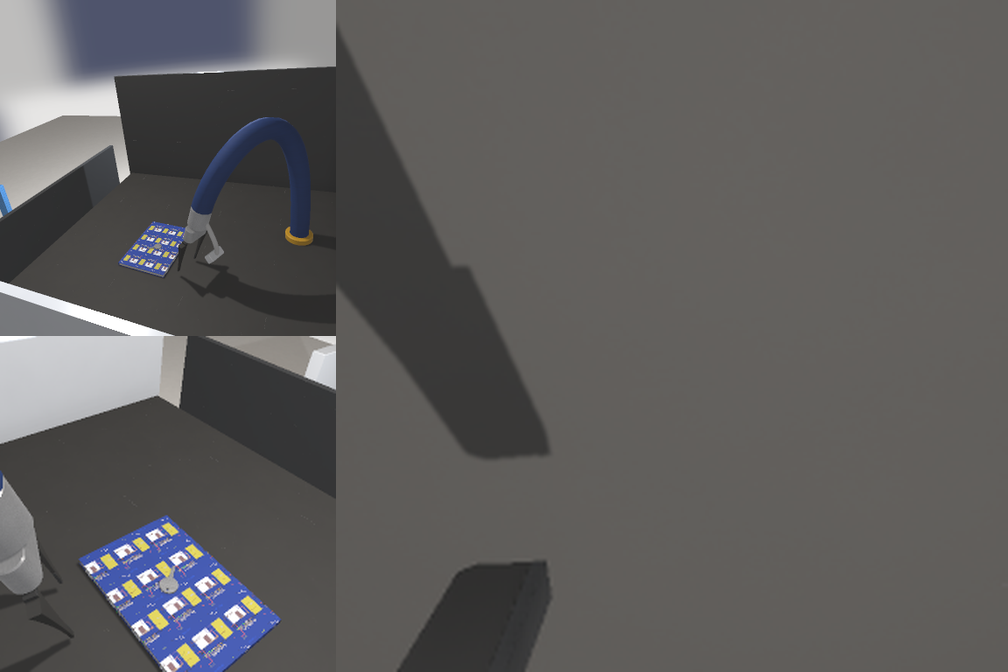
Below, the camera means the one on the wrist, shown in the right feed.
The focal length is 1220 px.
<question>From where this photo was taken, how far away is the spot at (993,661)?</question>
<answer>14.8cm.</answer>
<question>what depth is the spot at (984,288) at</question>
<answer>11.0cm.</answer>
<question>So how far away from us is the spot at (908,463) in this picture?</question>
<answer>12.5cm.</answer>
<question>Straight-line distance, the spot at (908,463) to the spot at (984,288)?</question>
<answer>2.4cm.</answer>
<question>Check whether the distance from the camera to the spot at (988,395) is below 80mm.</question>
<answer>No.</answer>
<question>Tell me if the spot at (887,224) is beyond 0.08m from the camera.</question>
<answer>Yes.</answer>
